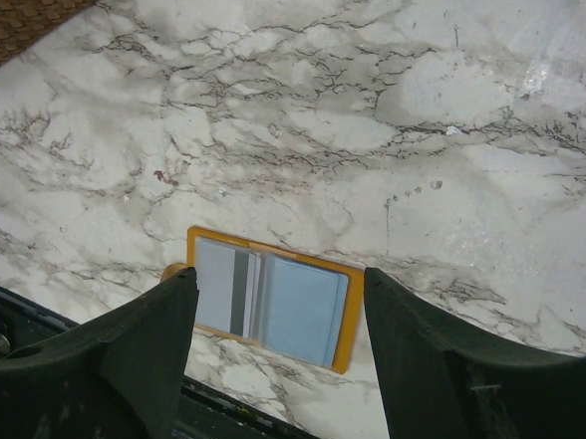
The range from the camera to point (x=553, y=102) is 0.233 m.
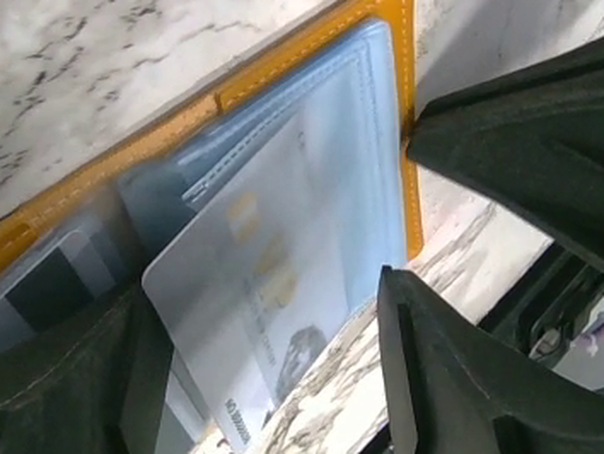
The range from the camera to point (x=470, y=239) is 0.267 m.
